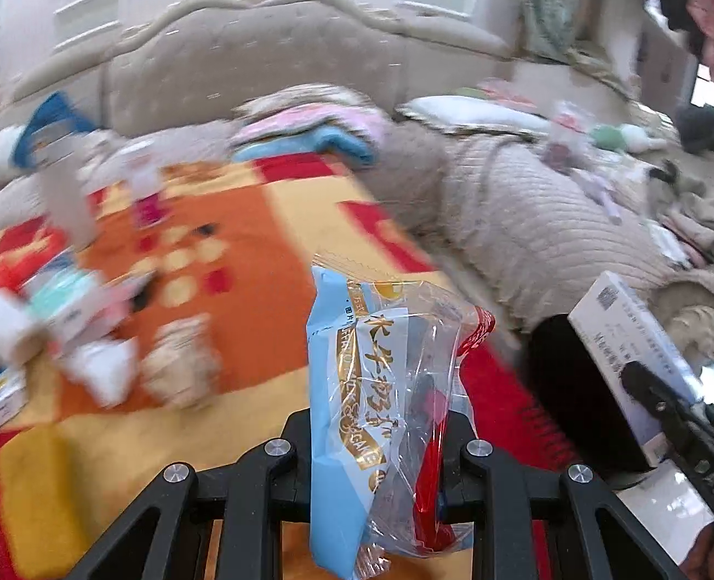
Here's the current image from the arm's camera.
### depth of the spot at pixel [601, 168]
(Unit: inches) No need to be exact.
36 inches

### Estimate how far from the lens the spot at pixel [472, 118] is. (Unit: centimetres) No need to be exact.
128 centimetres

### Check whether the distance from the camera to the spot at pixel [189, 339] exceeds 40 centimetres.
No

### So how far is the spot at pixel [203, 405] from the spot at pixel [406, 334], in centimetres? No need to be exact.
17 centimetres

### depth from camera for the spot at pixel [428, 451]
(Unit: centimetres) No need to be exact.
8 centimetres

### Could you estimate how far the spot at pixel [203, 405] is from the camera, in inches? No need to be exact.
8 inches

